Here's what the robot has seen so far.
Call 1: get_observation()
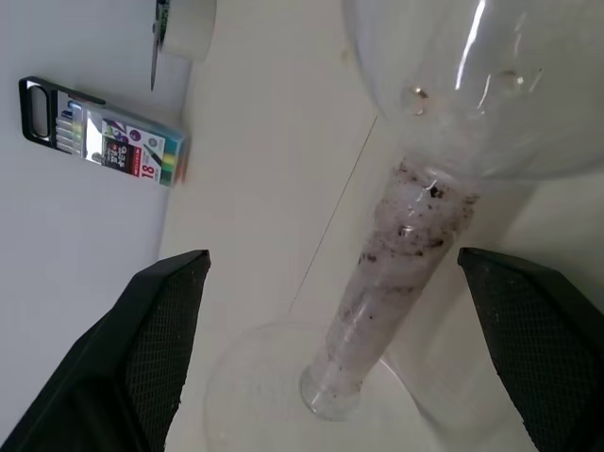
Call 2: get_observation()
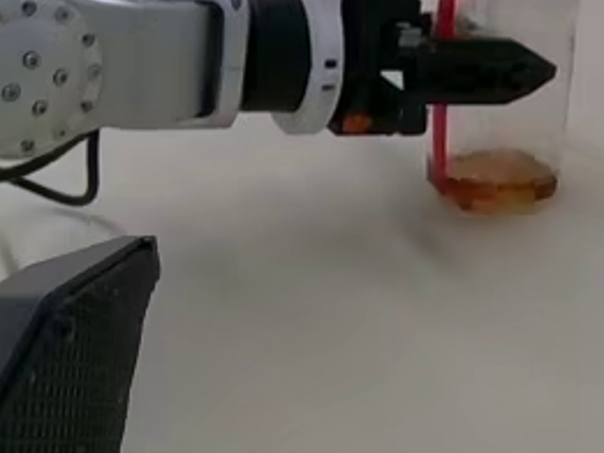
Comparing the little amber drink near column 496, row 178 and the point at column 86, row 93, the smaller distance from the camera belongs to the point at column 86, row 93.
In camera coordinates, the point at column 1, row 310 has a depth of 7.8 cm.
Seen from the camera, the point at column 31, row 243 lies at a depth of 40.8 cm.
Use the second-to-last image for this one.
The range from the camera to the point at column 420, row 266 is 9.5 cm.
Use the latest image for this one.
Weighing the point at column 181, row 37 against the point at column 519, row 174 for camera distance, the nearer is the point at column 181, row 37.
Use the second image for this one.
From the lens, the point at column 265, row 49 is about 34.2 cm away.
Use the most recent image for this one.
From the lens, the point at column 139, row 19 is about 31.5 cm away.
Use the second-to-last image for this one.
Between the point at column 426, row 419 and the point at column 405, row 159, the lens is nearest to the point at column 405, row 159.
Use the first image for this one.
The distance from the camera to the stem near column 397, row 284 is 9.9 cm.
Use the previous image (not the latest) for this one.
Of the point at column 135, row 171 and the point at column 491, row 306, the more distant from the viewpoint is the point at column 135, row 171.
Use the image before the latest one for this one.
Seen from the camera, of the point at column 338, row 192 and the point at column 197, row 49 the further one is the point at column 197, row 49.
